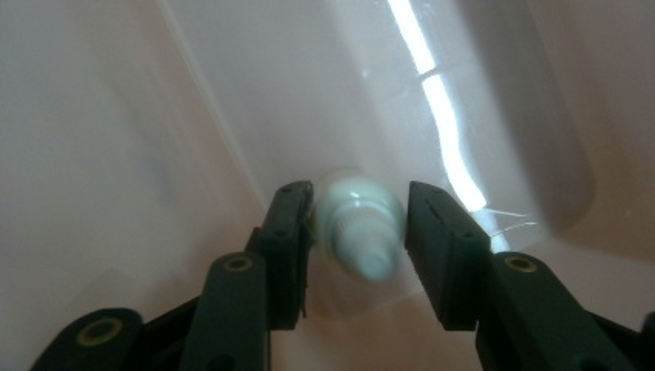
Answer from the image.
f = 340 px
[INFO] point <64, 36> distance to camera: 15 cm.
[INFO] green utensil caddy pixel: Not found.
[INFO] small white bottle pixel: <359, 228>
